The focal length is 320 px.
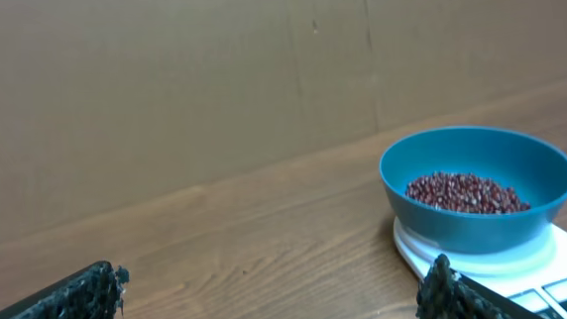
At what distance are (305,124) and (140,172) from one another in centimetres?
32.5

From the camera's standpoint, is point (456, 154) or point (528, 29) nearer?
point (456, 154)

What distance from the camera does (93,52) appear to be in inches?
19.52

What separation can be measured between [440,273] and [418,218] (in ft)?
0.737

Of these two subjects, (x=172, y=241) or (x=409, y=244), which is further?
(x=172, y=241)

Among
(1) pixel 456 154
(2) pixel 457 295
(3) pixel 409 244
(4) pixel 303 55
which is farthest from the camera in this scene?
(4) pixel 303 55

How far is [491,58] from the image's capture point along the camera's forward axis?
26.44 inches

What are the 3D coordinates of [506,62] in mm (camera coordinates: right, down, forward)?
(466, -202, 683)

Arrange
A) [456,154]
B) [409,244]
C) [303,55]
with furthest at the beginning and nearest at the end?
[303,55] > [456,154] > [409,244]

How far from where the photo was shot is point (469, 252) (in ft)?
0.976

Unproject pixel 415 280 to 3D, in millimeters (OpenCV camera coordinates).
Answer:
(138, 127, 335)

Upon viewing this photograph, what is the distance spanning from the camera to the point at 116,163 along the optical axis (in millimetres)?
573

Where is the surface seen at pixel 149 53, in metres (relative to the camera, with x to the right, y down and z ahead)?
(-0.217, -0.171, 0.516)

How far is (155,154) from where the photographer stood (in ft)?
1.912

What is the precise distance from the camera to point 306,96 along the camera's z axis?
23.96 inches

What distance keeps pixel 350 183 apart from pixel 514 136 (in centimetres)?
22.8

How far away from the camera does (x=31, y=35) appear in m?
0.468

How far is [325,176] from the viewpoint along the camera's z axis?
550mm

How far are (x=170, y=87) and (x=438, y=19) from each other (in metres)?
0.507

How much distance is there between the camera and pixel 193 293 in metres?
0.379

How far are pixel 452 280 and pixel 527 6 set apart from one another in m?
0.783

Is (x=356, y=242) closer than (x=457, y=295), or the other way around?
(x=457, y=295)

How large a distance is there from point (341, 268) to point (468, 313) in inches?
12.00
